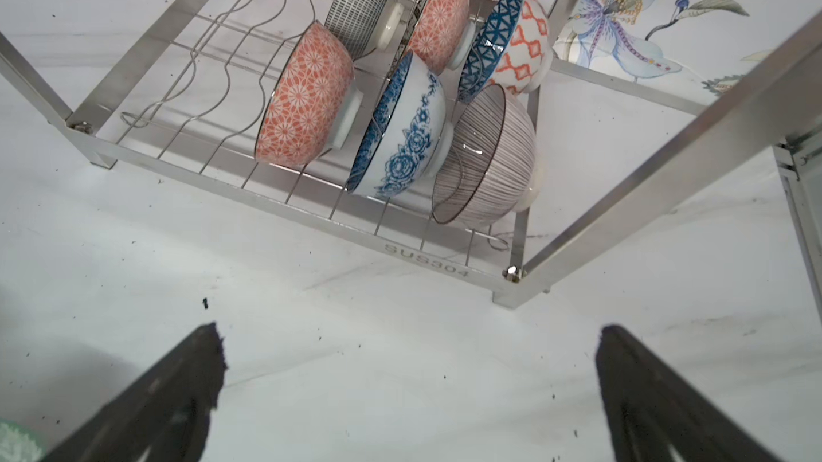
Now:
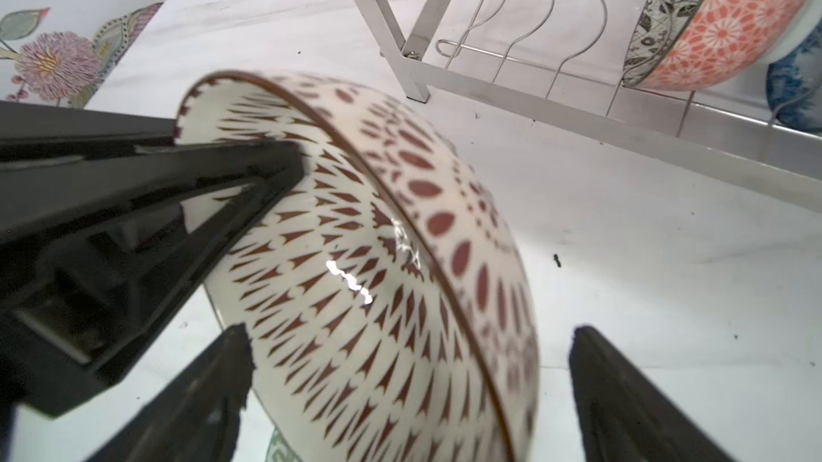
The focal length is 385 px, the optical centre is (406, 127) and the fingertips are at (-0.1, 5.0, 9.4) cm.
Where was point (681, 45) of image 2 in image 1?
[263, 137]
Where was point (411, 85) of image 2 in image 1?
[92, 152]
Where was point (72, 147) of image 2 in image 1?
out of view
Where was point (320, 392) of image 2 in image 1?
out of view
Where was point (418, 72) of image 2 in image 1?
[79, 142]
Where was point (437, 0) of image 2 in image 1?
[121, 75]
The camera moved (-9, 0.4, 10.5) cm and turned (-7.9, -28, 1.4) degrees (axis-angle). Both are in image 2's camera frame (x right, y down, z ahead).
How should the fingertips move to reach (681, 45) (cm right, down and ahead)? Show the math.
In image 1: (263, 137)
Lens distortion: small
With the camera's turn undone = (263, 137) rotated by (7.9, 28, -1.4) degrees = (457, 85)
Parallax in x = 457 − 681 = -224 px
Pixels from centre = 457 − 406 = 51 px
Depth = (focal length × move right − pixels from centre × move ahead) / parallax = (385 × (-9) − 51 × 10.5) / (-224) = (-3465 − 535.5) / (-224) = -4000.5 / (-224) = 17.9 cm
Right of the camera ≈ 12.8 cm
Down from the camera ≈ -3.6 cm
From the fingertips = (right, down, depth) − fingertips = (12.8, -3.6, 17.9) − (-0.1, 5.0, 9.4) = (12.9, -8.6, 8.5) cm
Between the fingers? no
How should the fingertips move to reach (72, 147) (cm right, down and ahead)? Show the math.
In image 1: out of view, so can't triangulate
Depth by eye ≈ 10.1 cm
Right of the camera = (x − centre x) × depth / focal length = (72 − 406) × 10.1 / 385 = -8.8 cm
Down from the camera = (y − centre y) × depth / focal length = (147 − 127) × 10.1 / 385 = 0.5 cm
From the fingertips = (right, down, depth) − fingertips = (-8.8, 0.5, 10.1) − (-0.1, 5.0, 9.4) = (-8.7, -4.5, 0.7) cm
Between the fingers? no
